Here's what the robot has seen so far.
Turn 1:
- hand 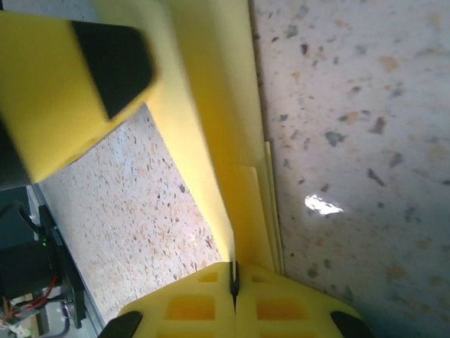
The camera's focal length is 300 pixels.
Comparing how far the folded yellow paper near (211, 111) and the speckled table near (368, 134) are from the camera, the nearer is the speckled table.
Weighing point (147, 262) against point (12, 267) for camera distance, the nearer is point (147, 262).
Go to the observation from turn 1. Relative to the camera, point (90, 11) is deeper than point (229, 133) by 8.6 centimeters.
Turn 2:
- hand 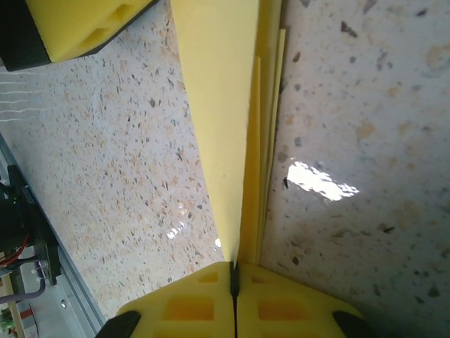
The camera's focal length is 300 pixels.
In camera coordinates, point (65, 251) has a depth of 29.8 centimeters.
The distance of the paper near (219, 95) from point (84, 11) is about 4.1 centimeters.
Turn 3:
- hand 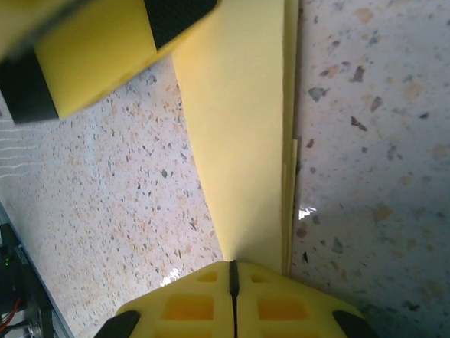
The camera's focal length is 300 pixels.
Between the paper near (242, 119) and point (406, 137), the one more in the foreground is point (406, 137).
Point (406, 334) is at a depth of 6.2 centimeters.
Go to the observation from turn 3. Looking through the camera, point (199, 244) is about 11.0 centimeters away.
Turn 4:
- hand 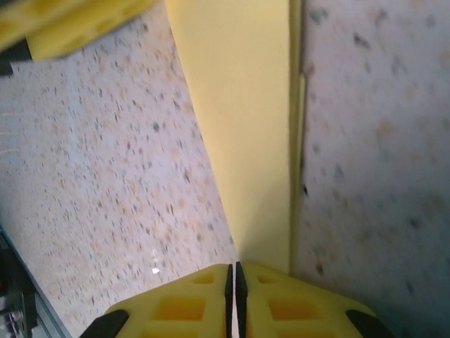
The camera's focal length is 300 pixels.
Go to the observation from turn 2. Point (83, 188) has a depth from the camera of 20.9 centimeters.
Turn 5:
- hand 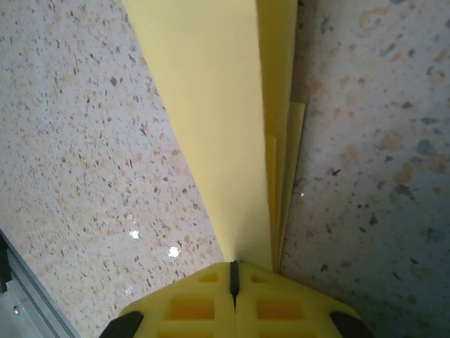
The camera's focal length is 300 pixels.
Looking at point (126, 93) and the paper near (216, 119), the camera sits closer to the paper near (216, 119).
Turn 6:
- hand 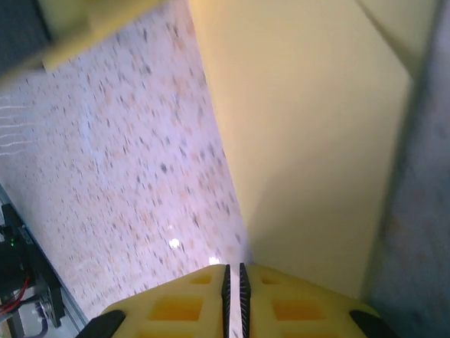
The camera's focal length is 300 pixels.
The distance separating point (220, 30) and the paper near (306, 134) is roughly 3.7 centimeters.
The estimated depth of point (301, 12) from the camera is 6.2 centimeters.
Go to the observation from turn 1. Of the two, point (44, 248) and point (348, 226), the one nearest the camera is point (348, 226).
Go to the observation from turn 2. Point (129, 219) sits 15.6 centimeters from the camera.
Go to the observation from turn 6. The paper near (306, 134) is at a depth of 6.8 centimeters.
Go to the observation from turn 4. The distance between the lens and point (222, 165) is 9.2 centimeters.
